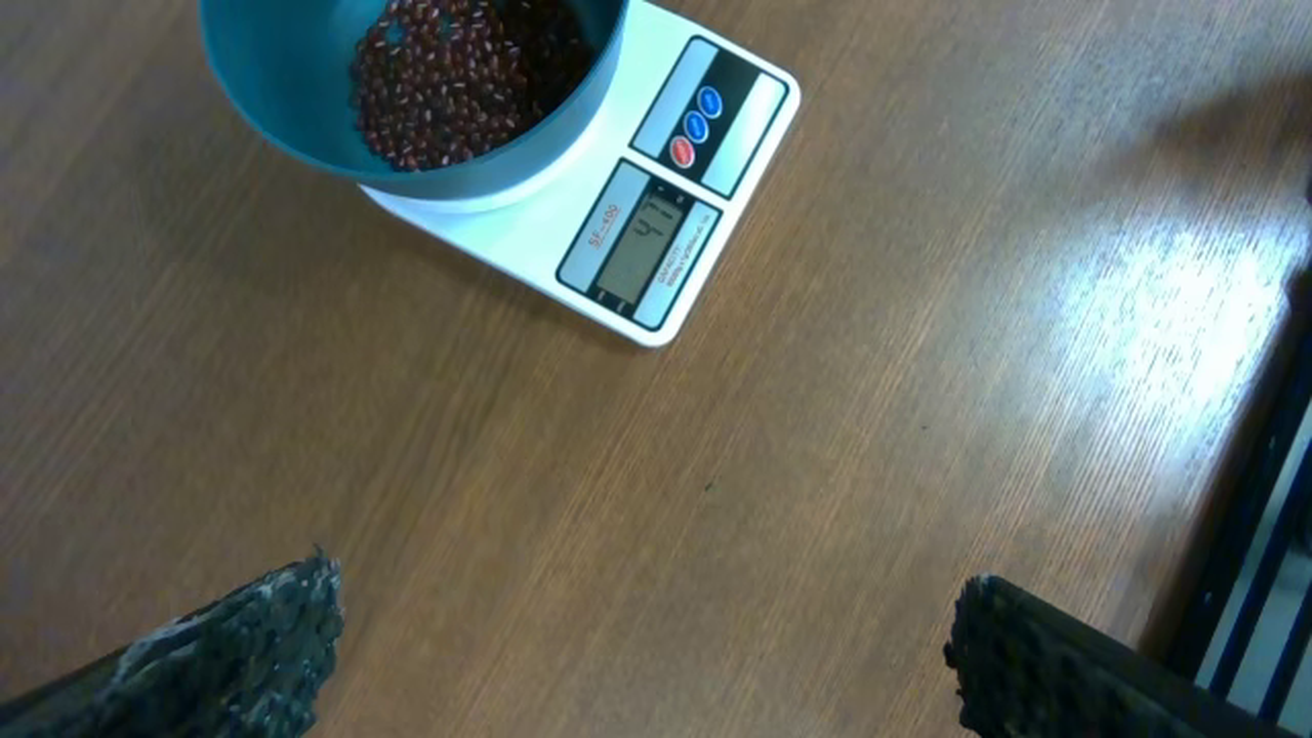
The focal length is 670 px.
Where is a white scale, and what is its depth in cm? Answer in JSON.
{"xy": [611, 236], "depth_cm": 31.5}
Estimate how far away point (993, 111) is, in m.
0.337
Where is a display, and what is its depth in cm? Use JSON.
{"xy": [652, 224], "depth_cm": 31.7}
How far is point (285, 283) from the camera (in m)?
0.341
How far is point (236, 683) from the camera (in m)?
0.073
